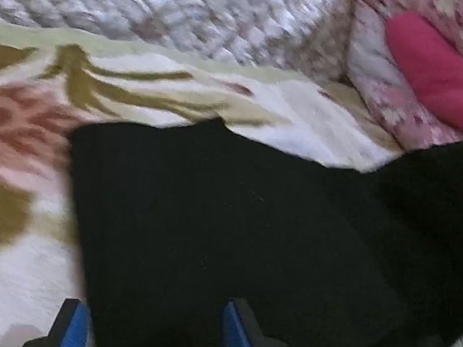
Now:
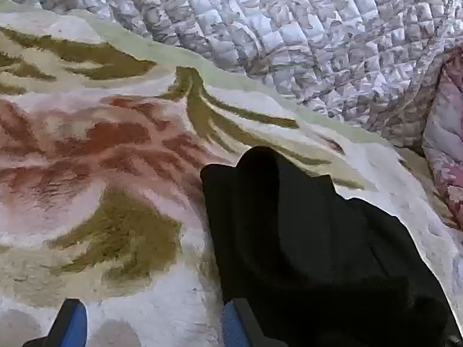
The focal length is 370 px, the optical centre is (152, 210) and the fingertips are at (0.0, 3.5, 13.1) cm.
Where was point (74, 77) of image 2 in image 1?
out of view
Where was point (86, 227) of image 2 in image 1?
out of view
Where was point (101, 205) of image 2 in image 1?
out of view
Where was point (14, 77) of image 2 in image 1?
out of view
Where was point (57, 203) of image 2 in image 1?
out of view
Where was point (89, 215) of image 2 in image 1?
out of view
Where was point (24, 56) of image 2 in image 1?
out of view
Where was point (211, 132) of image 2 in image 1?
[92, 101]
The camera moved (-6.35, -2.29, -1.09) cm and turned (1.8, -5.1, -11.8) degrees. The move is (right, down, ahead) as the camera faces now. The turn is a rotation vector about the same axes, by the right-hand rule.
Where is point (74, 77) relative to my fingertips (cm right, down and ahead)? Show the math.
Match in image 1: out of view, so can't triangulate
Estimated depth ≈ 32.8 cm
Right of the camera ≈ -7.4 cm
Down from the camera ≈ -12.6 cm
Offset = (right, down, depth) - fingertips = (-7.4, -12.6, 32.8) - (0.0, 3.5, 13.1) = (-7.4, -16.1, 19.7) cm
Is that point where the fingertips would close? no
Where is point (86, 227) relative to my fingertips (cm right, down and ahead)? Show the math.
Match in image 1: out of view, so can't triangulate
Estimated depth ≈ 20.0 cm
Right of the camera = (x - centre x) * depth / focal length = (86 - 152) * 20.0 / 370 = -3.6 cm
Down from the camera = (y - centre y) * depth / focal length = (227 - 210) * 20.0 / 370 = 0.9 cm
Offset = (right, down, depth) - fingertips = (-3.6, 0.9, 20.0) - (0.0, 3.5, 13.1) = (-3.6, -2.6, 6.9) cm
Is that point where the fingertips would close? no
